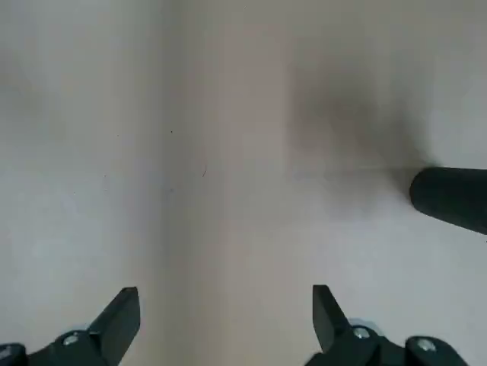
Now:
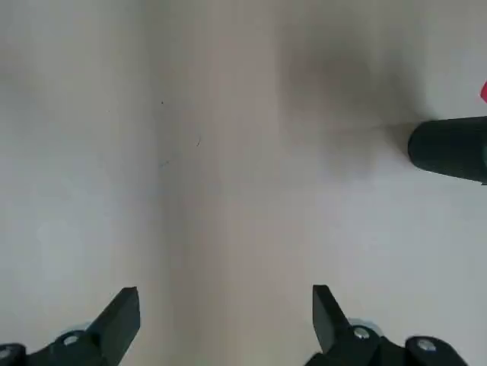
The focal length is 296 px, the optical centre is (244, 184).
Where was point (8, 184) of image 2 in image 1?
[8, 202]
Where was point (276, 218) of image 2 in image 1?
[276, 253]
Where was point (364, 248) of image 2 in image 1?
[362, 289]
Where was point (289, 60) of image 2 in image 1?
[298, 100]
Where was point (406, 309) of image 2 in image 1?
hidden
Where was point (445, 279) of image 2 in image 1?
[443, 326]
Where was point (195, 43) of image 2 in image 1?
[208, 78]
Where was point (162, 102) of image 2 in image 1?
[171, 131]
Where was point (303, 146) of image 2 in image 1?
[307, 183]
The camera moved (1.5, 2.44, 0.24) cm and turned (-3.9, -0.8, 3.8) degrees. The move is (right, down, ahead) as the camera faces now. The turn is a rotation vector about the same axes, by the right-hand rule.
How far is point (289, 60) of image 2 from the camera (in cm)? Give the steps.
Same point in image 1: (298, 100)
Lens distortion: small
Corrected for the turn = (298, 100) rotated by (3.9, 0.8, -3.8) degrees = (297, 74)
Shift in y = 74 - 60 = 14 px
Pixels from centre = 74 - 184 = -110 px
Depth = (focal length × move down - pixels from centre × move ahead) / shift = (296 × 2.44 - (-110) × 0.24) / 14 = (722.24 - (-26.4)) / 14 = 748.64 / 14 = 53.5 cm
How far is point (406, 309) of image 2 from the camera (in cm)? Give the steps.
Same point in image 1: hidden, so can't triangulate
Depth ≈ 61.1 cm
